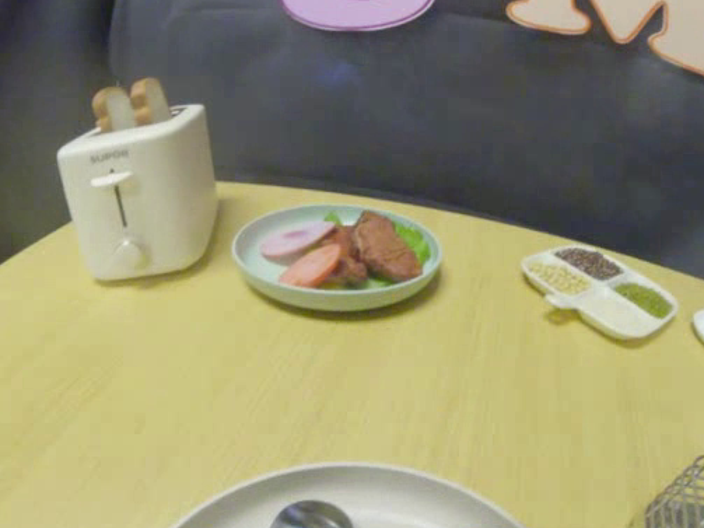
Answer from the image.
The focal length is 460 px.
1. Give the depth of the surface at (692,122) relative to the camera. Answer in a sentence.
The surface at (692,122) sits 502 mm from the camera.
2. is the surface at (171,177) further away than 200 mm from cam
Yes.
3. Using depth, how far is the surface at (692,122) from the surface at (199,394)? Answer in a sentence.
In the real scene, the surface at (692,122) and the surface at (199,394) are separated by 729 mm, point to point.
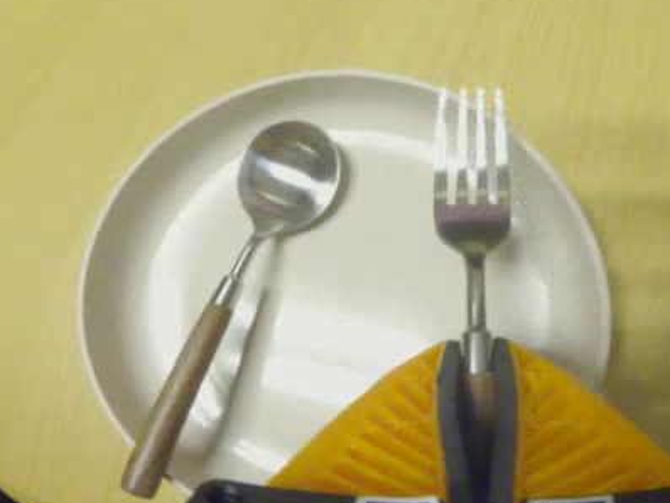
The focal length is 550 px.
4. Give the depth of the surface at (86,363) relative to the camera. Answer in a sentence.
The surface at (86,363) sits 221 mm from the camera.
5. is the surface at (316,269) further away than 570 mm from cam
No.
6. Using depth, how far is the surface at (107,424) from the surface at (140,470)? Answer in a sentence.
In the real scene, the surface at (107,424) and the surface at (140,470) are separated by 72 mm, point to point.
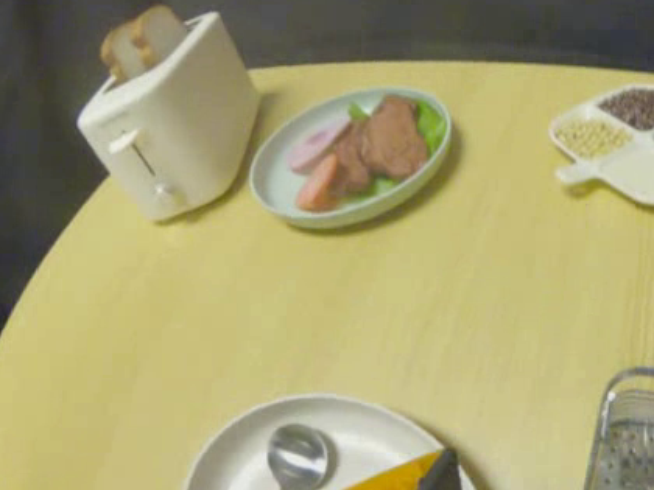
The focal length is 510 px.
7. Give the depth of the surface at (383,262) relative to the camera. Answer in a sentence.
The surface at (383,262) sits 420 mm from the camera.
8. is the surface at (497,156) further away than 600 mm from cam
No.
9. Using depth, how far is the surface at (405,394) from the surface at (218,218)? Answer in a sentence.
In the real scene, the surface at (405,394) and the surface at (218,218) are separated by 313 mm, point to point.
